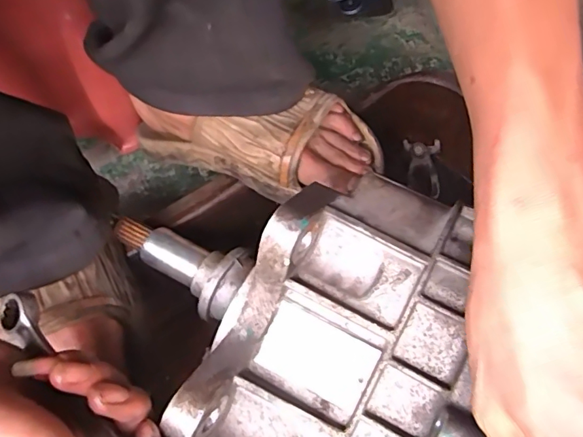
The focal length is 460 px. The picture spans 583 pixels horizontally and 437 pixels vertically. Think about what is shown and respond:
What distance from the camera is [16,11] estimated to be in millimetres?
415

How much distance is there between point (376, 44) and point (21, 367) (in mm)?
537

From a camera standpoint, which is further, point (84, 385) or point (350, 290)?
point (350, 290)

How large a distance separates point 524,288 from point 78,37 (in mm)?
438

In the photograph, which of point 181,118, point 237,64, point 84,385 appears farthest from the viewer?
point 181,118

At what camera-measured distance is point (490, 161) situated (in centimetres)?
15.9

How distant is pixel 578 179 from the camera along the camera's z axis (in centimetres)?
15.0

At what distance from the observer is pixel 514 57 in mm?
155

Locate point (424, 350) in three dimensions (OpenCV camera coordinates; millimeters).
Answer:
(69, 68, 231)

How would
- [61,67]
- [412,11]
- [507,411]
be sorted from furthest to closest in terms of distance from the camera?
1. [412,11]
2. [61,67]
3. [507,411]

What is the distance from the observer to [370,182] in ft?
0.875

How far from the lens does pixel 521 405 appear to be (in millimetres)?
145

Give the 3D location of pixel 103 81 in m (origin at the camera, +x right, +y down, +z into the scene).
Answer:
(-0.173, -0.130, 0.475)

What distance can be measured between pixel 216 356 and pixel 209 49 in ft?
0.555

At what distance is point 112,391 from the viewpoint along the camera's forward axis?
0.219m

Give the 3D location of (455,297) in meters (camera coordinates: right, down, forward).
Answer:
(0.086, 0.041, 0.231)

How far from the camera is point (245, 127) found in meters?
0.350

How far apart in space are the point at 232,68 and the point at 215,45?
0.64 inches

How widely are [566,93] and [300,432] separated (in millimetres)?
200

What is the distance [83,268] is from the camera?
0.299m

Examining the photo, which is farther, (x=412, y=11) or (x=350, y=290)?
(x=412, y=11)

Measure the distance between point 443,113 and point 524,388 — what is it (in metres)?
0.360
